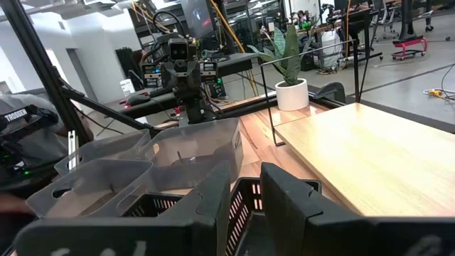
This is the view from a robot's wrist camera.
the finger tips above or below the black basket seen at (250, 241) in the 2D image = above
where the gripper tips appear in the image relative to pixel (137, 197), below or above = above
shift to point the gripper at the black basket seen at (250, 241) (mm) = right 20; down 187
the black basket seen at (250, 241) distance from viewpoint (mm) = 300
